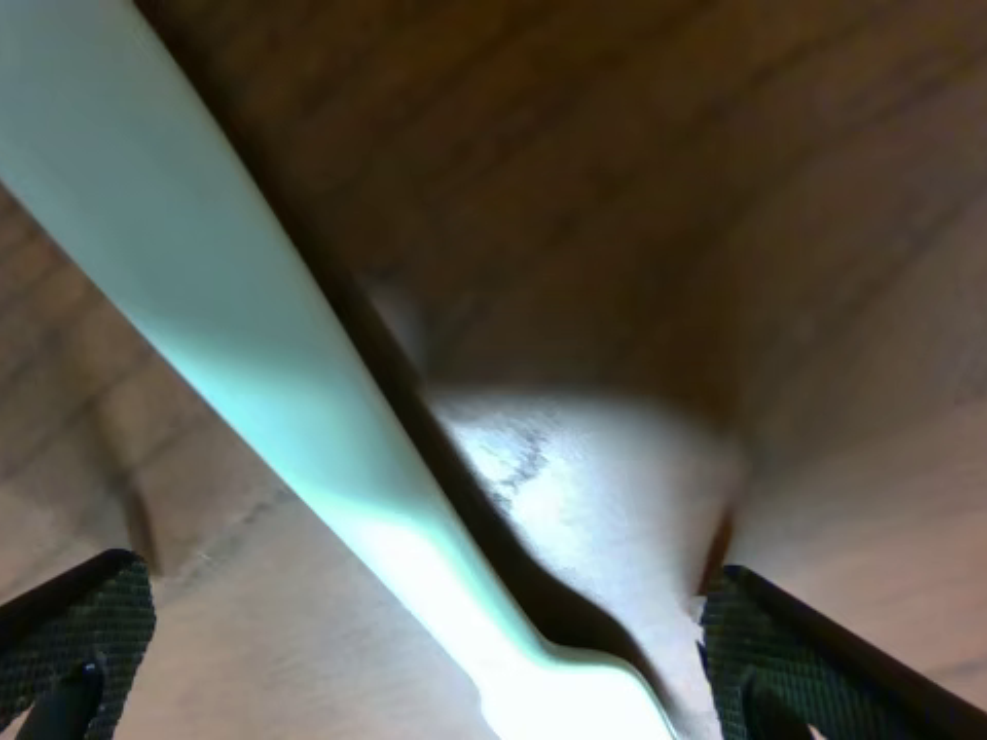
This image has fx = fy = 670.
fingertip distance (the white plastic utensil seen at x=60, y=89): 77 mm
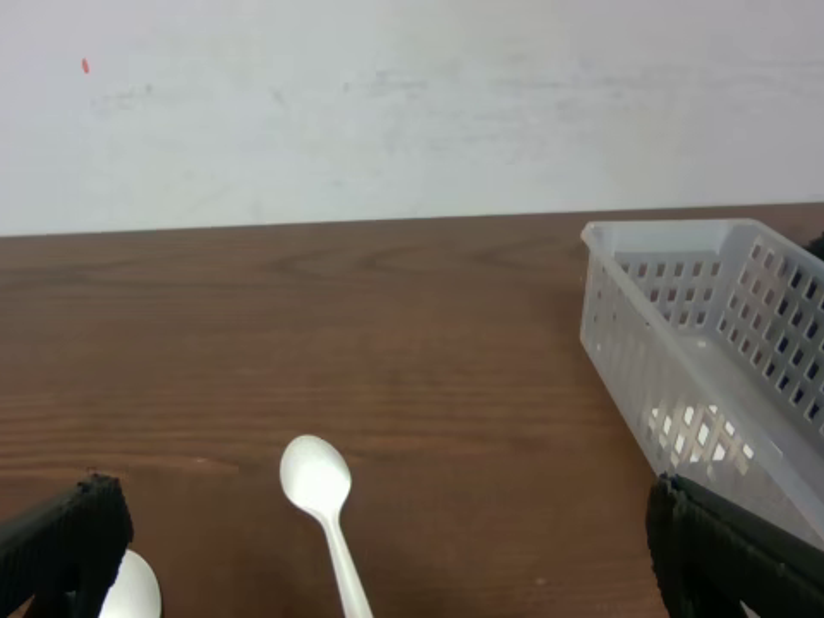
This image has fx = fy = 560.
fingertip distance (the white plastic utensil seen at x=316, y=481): 215 mm
